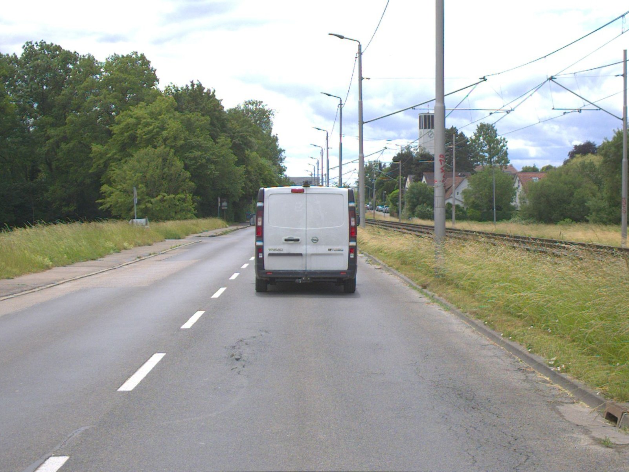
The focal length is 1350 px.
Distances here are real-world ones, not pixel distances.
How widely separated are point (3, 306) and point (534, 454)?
15.0 m

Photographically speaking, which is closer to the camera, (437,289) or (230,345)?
(230,345)

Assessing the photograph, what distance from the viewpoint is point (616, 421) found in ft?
32.5

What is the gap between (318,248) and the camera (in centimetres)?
2333

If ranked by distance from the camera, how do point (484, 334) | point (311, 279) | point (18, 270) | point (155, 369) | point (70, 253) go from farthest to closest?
point (70, 253) > point (18, 270) > point (311, 279) > point (484, 334) > point (155, 369)

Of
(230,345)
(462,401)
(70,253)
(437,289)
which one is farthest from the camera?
(70,253)

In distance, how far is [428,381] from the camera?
12285mm

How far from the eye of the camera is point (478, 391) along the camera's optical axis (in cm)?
1163

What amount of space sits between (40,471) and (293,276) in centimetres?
1540

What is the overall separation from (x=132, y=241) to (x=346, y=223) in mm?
31223

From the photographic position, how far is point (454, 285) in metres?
25.3

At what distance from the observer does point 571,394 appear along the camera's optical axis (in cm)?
1161

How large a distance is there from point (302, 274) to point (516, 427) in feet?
44.6

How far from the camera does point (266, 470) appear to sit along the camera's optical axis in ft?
26.3

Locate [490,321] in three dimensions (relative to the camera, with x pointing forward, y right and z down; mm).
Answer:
(17947, 2336, 1138)

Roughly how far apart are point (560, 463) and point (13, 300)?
16483 mm

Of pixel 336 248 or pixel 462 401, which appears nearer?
pixel 462 401

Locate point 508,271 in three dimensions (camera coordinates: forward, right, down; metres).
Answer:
(17.81, 2.56, 0.47)

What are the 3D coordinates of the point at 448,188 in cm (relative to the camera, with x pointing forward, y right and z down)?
(2642, 262, -92)

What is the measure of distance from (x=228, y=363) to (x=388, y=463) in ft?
18.0

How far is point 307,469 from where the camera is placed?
315 inches

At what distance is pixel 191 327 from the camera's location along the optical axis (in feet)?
57.8

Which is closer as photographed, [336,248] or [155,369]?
[155,369]
